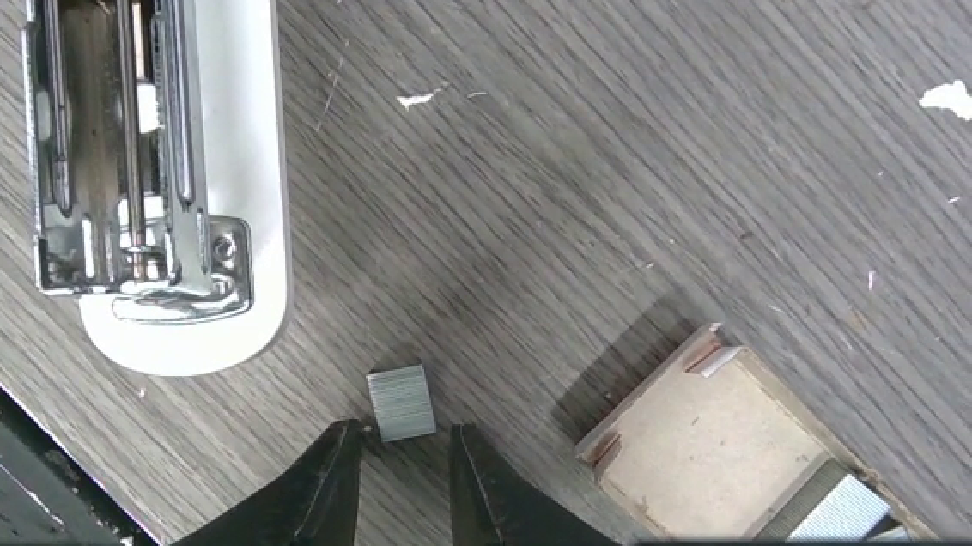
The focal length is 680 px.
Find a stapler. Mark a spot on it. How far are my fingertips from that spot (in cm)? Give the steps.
Where the fingertips would meet: at (403, 439), depth ≈ 14.9 cm
Stapler: at (150, 36), depth ≈ 8.2 cm
Forward = object depth − fingertip depth = 8.2 − 14.9 = -6.7 cm
Right of the fingertips ≈ -3.0 cm
Down from the fingertips ≈ -5.7 cm
Total distance = √(forward² + right² + down²) = √((-6.7)² + (-3.0)² + (-5.7)²) = 9.3 cm
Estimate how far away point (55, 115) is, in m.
0.08
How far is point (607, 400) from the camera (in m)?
0.15
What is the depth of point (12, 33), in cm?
14.5
